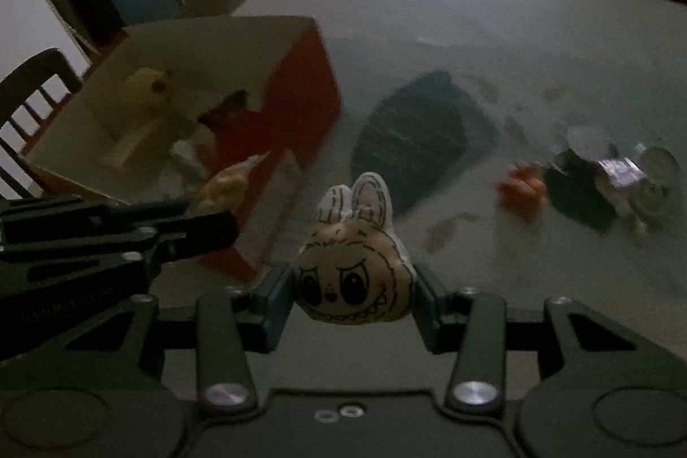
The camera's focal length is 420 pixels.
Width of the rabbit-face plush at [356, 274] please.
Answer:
3 centimetres
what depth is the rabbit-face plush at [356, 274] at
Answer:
12 centimetres
